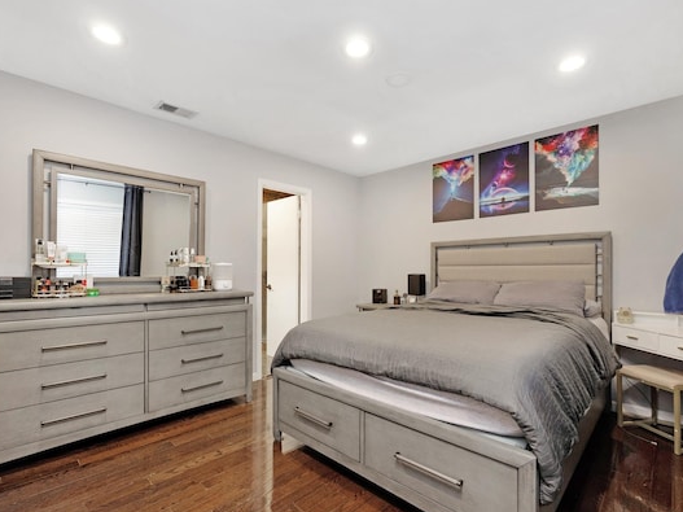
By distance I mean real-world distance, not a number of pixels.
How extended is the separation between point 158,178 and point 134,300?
1106mm

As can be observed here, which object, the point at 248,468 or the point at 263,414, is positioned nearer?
the point at 248,468

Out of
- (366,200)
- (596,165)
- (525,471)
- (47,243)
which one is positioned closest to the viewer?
(525,471)

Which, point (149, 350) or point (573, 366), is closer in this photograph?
point (573, 366)

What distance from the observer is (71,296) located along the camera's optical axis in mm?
2389

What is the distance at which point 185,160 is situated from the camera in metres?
3.19

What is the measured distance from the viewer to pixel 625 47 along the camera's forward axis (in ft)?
6.88

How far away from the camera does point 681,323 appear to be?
2559 millimetres

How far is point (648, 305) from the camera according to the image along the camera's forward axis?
2.79 metres

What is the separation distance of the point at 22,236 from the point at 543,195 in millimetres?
4120

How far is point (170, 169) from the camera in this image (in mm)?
3087

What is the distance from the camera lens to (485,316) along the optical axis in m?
2.56

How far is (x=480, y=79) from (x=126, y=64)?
2270 millimetres

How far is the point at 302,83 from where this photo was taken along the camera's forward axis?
8.15 feet

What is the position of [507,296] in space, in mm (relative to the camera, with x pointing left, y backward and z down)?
(-1413, -3098, 346)

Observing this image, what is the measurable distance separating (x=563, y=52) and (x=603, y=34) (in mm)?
198

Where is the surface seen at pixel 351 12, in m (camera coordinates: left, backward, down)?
(-0.05, -1.80, -1.20)

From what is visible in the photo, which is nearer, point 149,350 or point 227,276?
point 149,350

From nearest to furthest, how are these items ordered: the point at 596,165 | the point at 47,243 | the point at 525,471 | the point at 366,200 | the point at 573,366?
the point at 525,471 < the point at 573,366 < the point at 47,243 < the point at 596,165 < the point at 366,200

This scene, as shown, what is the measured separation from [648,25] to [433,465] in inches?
95.9

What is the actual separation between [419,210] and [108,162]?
3107mm

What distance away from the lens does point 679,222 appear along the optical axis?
2.68 metres

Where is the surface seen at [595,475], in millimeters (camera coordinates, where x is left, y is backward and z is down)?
(-1414, -2012, 1224)
